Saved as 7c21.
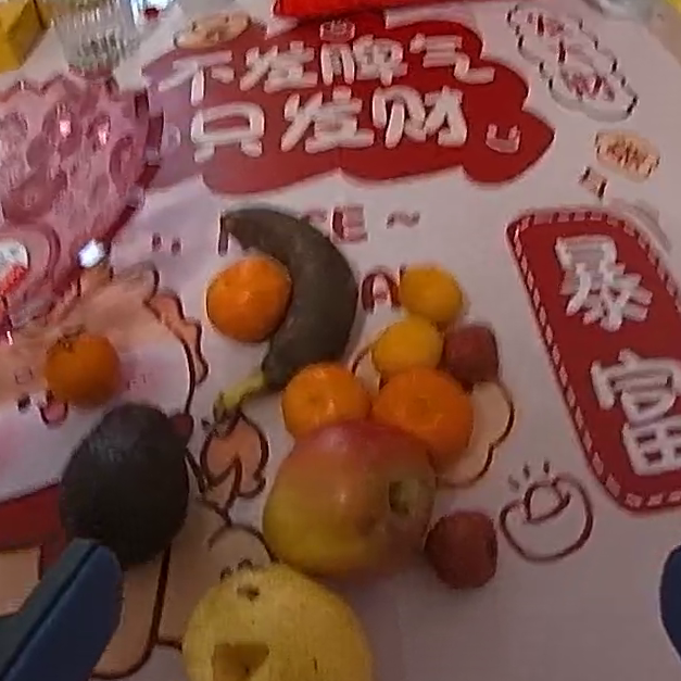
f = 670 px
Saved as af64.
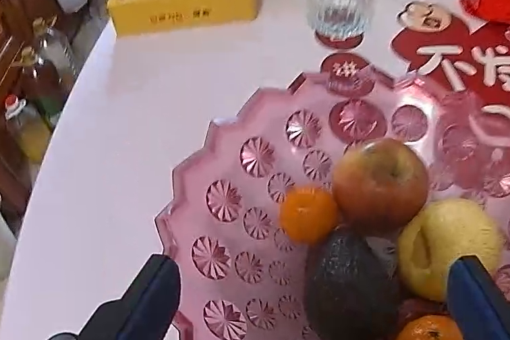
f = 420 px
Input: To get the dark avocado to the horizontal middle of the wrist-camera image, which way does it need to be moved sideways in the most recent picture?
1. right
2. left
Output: 2. left
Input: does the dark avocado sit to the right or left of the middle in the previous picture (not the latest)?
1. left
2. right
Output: 1. left
